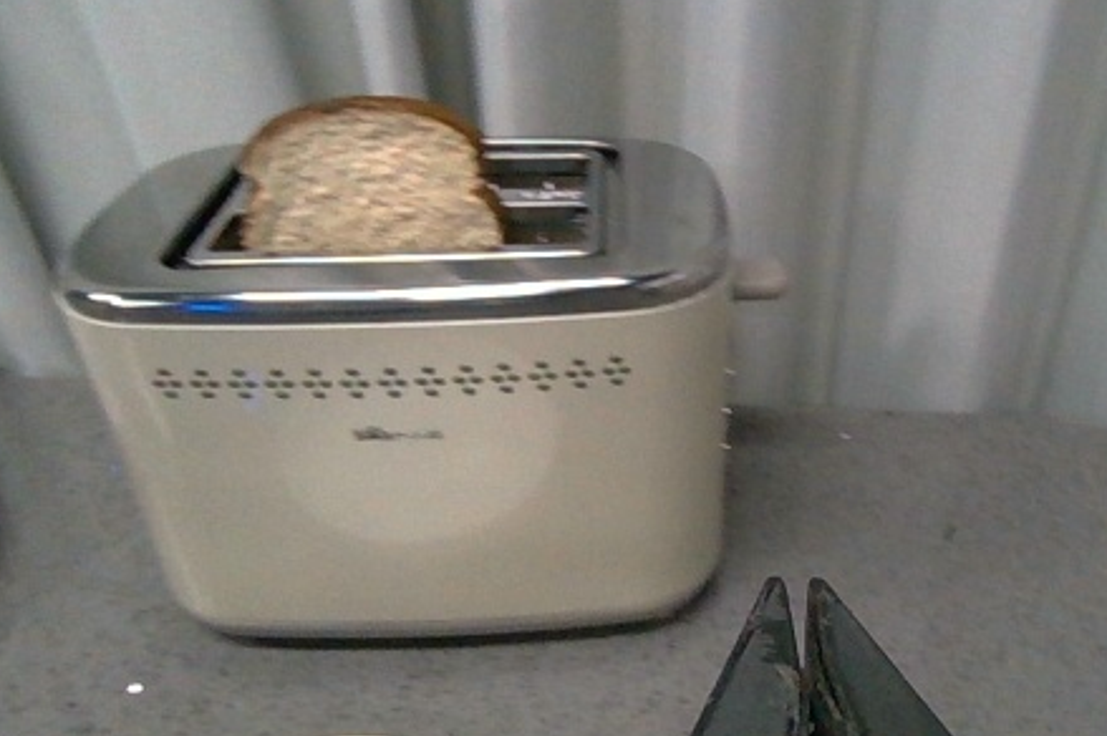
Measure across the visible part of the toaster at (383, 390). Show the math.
Real size ≈ 23.7 cm
Opposite edges: (100, 400), (725, 378)
Size in the image = √((725 − 100)² + (400 − 378)²) = 625 px
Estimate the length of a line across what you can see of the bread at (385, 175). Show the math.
Real size ≈ 8.8 cm
Opposite edges: (245, 175), (480, 175)
Size in the image = 480 − 245 = 235 px
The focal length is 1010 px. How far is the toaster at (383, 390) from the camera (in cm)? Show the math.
Depth = focal length × real size / size in the image = 1010 × 23.7 / 625 = 38.3 cm
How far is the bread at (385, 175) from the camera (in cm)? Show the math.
Depth = focal length × real size / size in the image = 1010 × 8.8 / 235 = 37.8 cm
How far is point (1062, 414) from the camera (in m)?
0.643
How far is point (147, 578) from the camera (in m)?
0.487
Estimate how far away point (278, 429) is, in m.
0.374
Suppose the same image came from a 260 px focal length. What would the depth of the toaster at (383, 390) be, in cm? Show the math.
Depth = focal length × real size / size in the image = 260 × 23.7 / 625 = 9.9 cm
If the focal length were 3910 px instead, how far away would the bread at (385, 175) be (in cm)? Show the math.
Depth = focal length × real size / size in the image = 3910 × 8.8 / 235 = 146.4 cm
